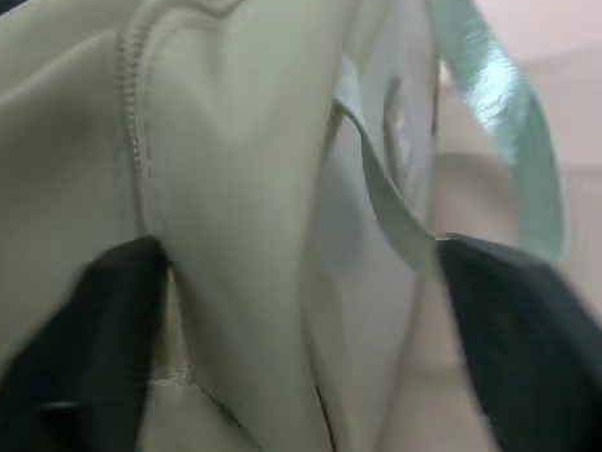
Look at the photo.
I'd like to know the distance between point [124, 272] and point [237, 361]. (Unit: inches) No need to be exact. approximately 1 inch
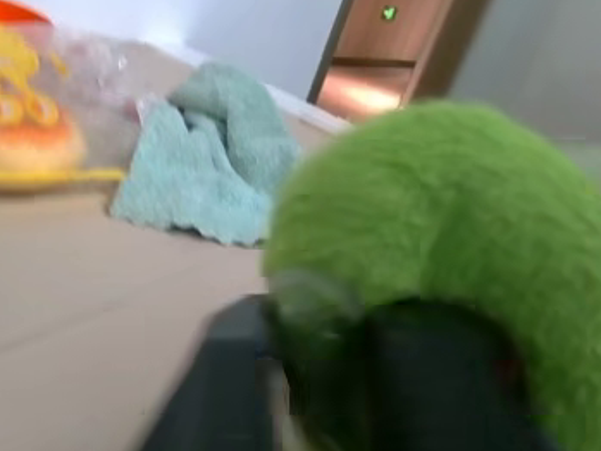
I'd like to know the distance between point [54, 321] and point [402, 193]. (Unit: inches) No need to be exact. approximately 9 inches
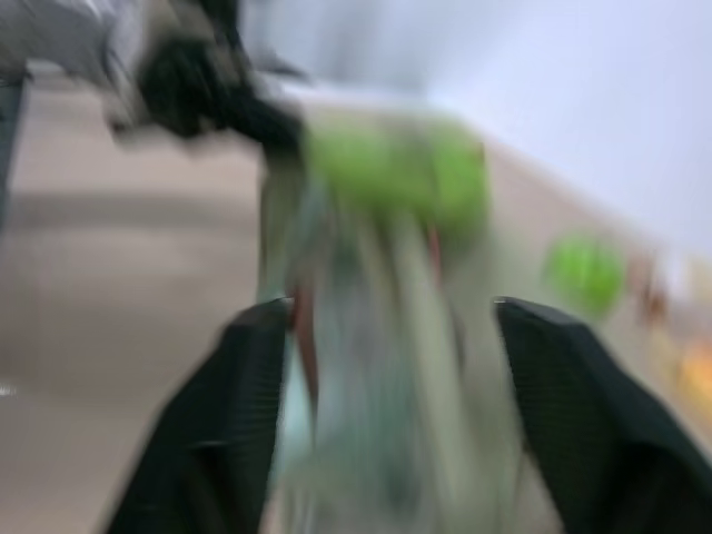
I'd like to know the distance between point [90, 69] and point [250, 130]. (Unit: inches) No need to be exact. approximately 5 inches
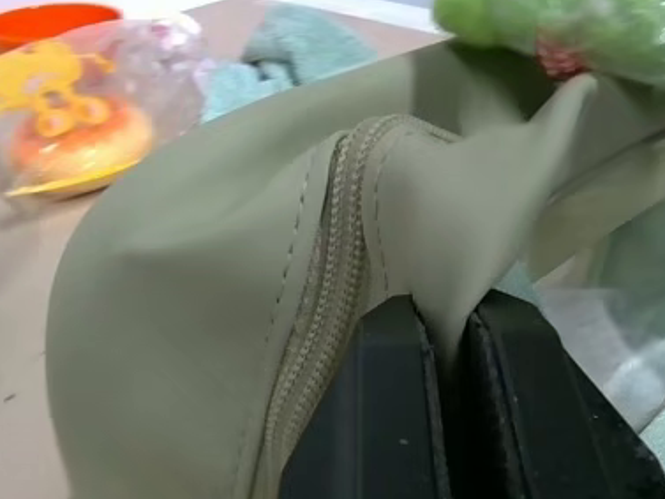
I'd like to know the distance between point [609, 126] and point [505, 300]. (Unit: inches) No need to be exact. approximately 2 inches
